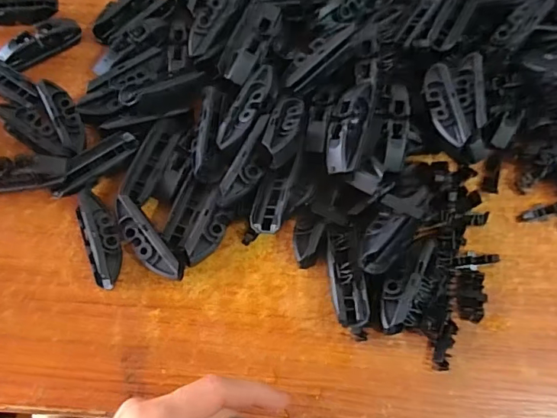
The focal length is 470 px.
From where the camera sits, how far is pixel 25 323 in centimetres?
28.6

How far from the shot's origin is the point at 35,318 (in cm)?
28.8

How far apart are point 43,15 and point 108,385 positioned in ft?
1.011

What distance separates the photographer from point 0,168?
12.05 inches

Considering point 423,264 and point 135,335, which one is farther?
point 423,264

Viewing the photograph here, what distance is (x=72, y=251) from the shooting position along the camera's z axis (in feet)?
1.030

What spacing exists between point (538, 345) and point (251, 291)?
19.2 cm

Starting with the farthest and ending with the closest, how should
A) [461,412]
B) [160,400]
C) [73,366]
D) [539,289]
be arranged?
[539,289]
[461,412]
[73,366]
[160,400]

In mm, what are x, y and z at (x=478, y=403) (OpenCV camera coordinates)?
(124, 125, 319)

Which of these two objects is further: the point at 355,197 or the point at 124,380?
the point at 355,197

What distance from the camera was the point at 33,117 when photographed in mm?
337

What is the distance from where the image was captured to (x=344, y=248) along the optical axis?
32.8 cm

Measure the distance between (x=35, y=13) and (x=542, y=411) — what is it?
1.559ft

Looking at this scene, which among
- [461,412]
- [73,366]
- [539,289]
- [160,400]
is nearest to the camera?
[160,400]

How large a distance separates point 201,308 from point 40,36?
0.261 m

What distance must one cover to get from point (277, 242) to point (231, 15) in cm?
18.1

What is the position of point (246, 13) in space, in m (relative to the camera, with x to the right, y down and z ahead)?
(-0.027, -0.149, 0.375)

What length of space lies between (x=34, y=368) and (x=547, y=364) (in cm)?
33.2

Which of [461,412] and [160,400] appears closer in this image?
[160,400]

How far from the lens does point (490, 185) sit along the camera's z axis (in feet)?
1.281

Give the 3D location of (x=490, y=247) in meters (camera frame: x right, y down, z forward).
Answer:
(0.149, 0.030, 0.370)

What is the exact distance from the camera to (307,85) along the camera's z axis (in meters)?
0.369

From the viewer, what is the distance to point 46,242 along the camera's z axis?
12.36 inches
